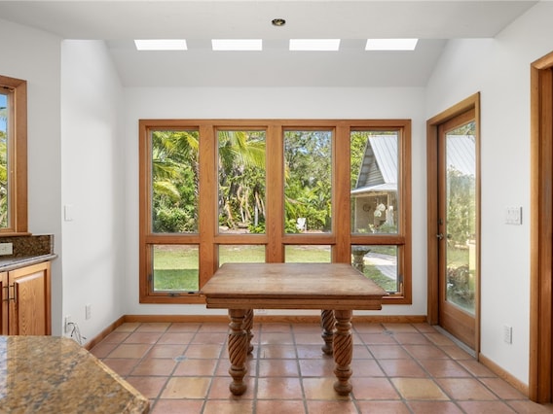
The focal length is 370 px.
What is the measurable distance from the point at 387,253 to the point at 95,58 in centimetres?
357

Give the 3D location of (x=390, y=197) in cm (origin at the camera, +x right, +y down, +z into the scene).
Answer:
(129, -10, 426)

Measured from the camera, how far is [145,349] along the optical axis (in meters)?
3.32

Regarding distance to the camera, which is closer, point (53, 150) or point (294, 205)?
point (53, 150)

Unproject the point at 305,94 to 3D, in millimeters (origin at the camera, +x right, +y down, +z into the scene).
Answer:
(311, -1227, 4101)

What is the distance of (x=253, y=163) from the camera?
4.21m

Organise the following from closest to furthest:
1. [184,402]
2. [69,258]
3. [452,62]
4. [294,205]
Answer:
[184,402] < [69,258] < [452,62] < [294,205]

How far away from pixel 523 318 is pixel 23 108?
151 inches

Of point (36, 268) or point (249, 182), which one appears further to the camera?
point (249, 182)

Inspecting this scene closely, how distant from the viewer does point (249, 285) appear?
259cm

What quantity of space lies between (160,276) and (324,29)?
3031 mm

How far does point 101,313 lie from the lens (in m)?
3.54

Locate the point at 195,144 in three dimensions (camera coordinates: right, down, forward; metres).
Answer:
(-0.91, -0.70, 4.17)

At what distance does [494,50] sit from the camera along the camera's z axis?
9.64ft

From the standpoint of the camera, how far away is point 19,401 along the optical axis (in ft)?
1.86

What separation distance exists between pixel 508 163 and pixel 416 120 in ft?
5.02

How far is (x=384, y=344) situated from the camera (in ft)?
11.5

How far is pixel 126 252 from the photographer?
4086 mm

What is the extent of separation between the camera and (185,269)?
13.7 ft

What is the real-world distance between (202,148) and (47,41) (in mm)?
1707

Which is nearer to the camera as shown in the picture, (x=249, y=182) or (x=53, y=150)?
(x=53, y=150)

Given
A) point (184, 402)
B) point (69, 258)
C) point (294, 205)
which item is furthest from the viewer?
point (294, 205)

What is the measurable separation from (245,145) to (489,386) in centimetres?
310
